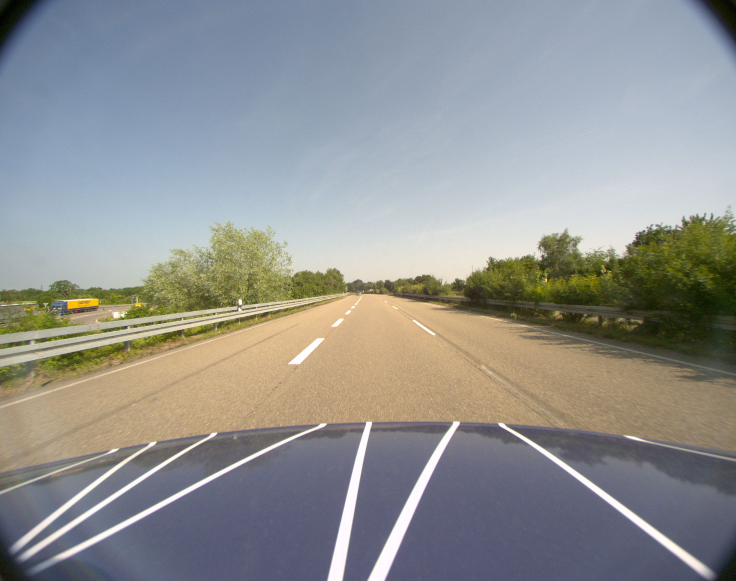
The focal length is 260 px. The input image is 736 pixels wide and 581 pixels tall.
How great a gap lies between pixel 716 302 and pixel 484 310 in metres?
10.9

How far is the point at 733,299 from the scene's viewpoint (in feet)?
17.0

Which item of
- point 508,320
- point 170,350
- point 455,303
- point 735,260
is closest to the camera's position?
point 735,260

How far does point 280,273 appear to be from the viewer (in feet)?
68.5

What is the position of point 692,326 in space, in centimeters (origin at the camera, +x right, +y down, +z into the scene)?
(716, 73, 572)

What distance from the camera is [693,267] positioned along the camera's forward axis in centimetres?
573

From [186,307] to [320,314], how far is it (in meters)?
8.88

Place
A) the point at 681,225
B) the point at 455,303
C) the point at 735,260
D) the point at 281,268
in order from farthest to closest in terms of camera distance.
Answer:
the point at 681,225 → the point at 455,303 → the point at 281,268 → the point at 735,260

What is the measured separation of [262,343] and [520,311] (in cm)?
1200

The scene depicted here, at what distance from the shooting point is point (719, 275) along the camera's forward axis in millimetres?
5688

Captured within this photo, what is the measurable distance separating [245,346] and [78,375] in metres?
3.59

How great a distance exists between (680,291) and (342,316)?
14.2 m

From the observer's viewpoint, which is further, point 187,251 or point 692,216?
point 692,216

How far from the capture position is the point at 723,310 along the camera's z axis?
5195mm

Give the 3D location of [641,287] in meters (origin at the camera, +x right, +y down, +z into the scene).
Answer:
(7.26, -0.16, 6.90)

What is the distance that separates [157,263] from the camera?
56.7ft

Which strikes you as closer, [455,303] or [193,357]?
[193,357]

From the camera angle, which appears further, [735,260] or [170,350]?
[170,350]

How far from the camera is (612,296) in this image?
24.2 ft

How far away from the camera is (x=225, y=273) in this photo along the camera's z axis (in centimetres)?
1799

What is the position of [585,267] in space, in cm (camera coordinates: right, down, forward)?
(3310, -395, 3969)

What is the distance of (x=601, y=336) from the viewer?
24.4 ft

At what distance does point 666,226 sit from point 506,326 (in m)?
46.4
